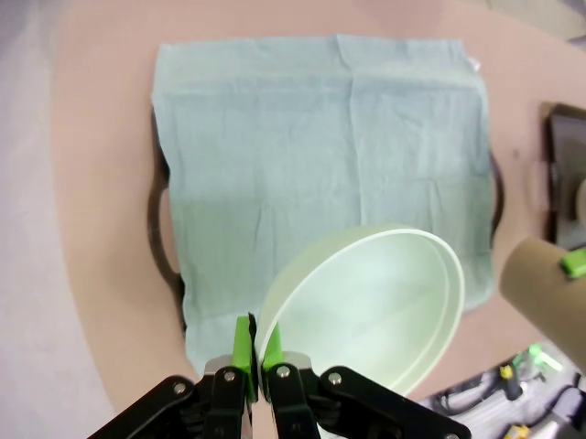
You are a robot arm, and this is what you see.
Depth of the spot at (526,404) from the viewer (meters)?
Somewhere near 0.736 meters.

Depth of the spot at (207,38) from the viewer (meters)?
Somewhere near 0.310 meters.

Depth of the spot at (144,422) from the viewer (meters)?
Somewhere near 0.078 meters.

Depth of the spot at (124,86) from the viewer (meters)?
Somewhere near 0.299 meters.

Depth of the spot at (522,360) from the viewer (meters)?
Somewhere near 0.683 meters.

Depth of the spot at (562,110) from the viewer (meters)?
Somewhere near 0.411 meters.

